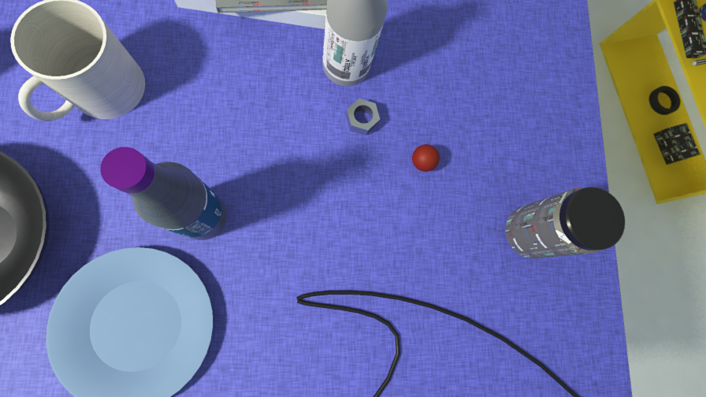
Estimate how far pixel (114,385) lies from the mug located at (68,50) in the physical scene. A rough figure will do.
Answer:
39 centimetres.
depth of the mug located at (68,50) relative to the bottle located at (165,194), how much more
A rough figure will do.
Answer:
16 centimetres.
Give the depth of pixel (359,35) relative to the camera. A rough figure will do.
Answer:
45 centimetres.
